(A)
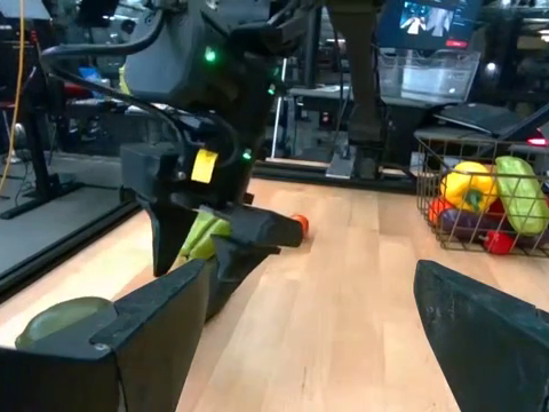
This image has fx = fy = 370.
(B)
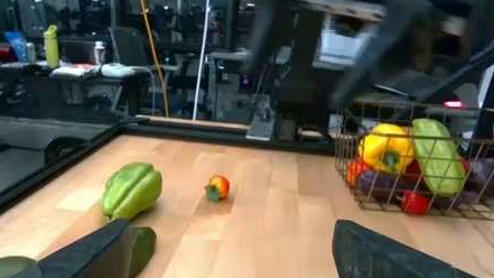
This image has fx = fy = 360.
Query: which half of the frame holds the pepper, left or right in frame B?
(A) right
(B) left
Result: (A) right
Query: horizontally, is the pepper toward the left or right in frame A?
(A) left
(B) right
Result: (B) right
